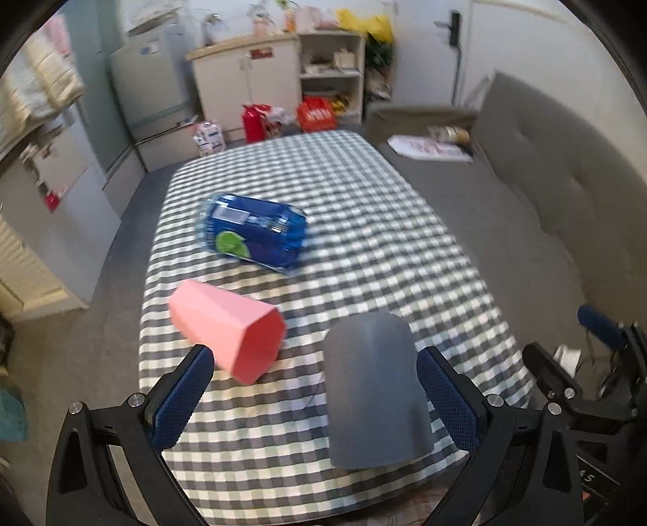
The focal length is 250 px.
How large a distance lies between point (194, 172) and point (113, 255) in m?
1.064

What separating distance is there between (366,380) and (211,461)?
0.507 feet

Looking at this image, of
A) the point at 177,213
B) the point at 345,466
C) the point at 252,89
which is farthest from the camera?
the point at 252,89

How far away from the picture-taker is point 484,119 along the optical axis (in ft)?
2.449

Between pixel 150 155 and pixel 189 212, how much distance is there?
1.739m

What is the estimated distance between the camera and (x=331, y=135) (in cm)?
46.7

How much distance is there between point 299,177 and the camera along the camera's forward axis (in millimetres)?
373

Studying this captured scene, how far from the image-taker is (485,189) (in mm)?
713

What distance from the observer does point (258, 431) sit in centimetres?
17.5

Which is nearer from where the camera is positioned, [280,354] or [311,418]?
[311,418]

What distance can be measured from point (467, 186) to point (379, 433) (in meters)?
0.876

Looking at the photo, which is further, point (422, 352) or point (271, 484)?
point (271, 484)

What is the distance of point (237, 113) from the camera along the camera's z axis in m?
1.458

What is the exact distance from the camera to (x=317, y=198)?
0.340 m

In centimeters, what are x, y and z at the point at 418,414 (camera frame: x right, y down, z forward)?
(6.3, 8.4, 12.6)

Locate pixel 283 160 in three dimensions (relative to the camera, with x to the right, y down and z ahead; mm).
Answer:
(-55, -207, 408)

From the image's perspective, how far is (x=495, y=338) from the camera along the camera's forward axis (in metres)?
0.204
